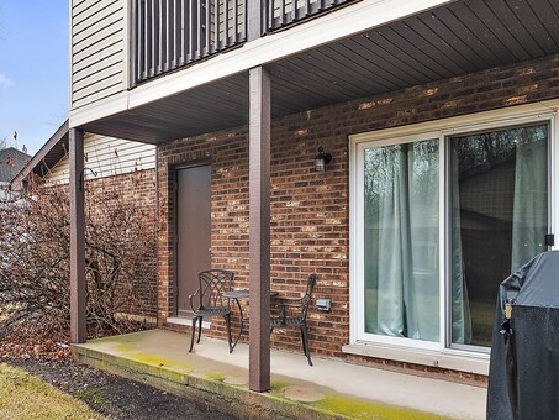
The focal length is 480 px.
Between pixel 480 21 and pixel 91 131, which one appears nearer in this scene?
pixel 480 21

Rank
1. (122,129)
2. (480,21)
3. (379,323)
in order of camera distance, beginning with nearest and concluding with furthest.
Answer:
(480,21)
(379,323)
(122,129)

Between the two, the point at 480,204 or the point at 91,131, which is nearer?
the point at 480,204

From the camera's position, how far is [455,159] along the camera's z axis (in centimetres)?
416

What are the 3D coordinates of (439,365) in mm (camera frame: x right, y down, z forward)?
(1356, 1308, 3949)

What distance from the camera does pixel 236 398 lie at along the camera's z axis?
154 inches

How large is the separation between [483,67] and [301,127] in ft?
6.72

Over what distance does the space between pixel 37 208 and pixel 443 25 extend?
577 cm

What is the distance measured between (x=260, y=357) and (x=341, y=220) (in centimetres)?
172

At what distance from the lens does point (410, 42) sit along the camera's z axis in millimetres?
3421

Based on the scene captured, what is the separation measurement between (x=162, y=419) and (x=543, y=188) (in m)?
3.60

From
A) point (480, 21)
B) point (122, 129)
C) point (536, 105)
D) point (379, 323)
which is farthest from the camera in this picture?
point (122, 129)

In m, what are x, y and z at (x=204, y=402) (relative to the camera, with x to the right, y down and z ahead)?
(-0.65, 1.67, 4.21)

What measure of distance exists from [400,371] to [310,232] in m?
1.68

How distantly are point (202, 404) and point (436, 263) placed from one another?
240 cm

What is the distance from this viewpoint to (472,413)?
125 inches

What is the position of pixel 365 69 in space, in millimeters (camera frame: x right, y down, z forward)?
(725, -1171, 3976)

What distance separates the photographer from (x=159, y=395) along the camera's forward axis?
4.54 m

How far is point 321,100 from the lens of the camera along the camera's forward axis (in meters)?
4.89

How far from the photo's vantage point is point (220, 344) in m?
5.65

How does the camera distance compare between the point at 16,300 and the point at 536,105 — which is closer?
the point at 536,105

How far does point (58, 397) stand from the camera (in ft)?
15.1

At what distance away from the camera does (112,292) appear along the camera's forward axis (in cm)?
694
